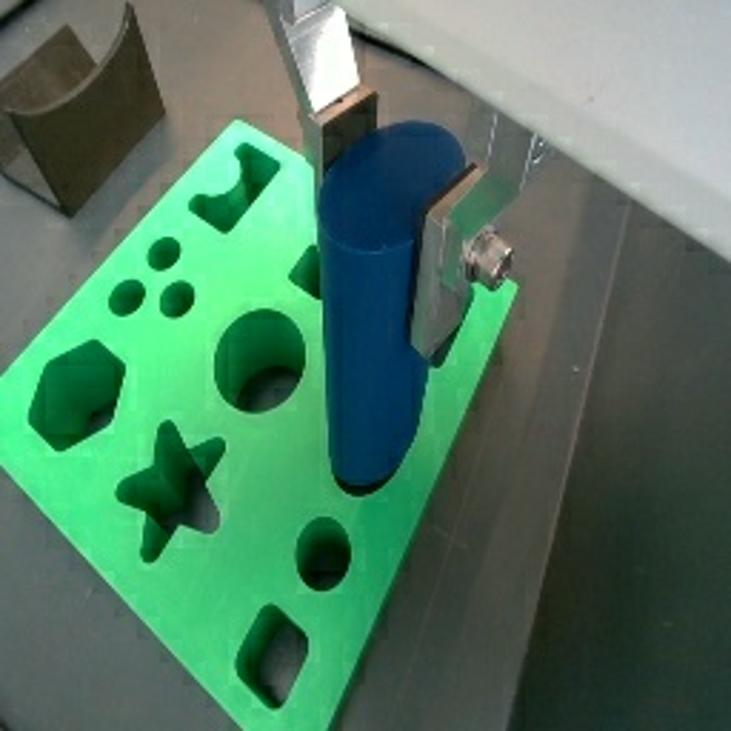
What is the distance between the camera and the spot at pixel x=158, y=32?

0.47 m.

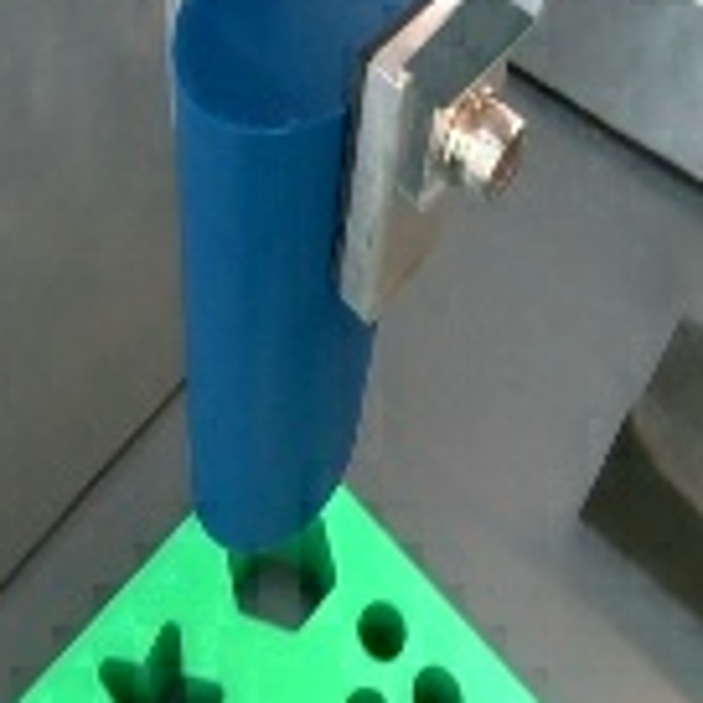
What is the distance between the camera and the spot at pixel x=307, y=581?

0.43 m.

